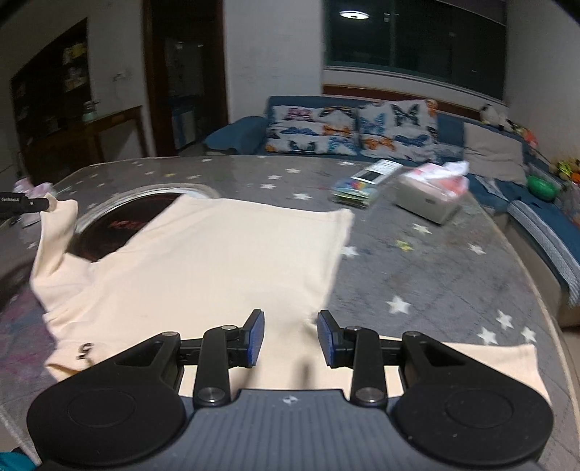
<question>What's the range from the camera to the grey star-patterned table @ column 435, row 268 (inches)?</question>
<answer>about 11.1 inches</answer>
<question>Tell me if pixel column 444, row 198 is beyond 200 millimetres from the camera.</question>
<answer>yes</answer>
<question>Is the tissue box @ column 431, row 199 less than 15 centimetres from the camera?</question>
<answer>no</answer>
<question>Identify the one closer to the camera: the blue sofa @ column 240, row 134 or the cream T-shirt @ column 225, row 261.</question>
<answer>the cream T-shirt</answer>
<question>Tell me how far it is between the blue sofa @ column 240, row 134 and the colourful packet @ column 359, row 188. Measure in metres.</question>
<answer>about 1.252 metres</answer>
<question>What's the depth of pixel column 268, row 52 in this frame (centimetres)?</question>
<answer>about 170.8 centimetres</answer>
